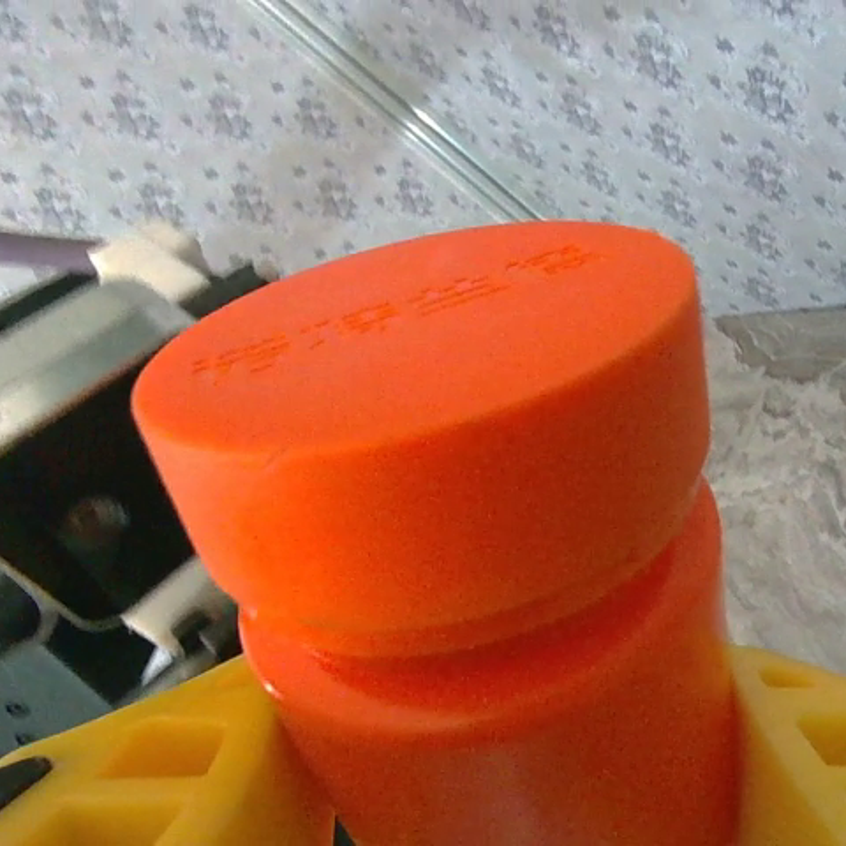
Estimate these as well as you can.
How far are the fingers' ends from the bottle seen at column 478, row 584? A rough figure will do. 2 inches
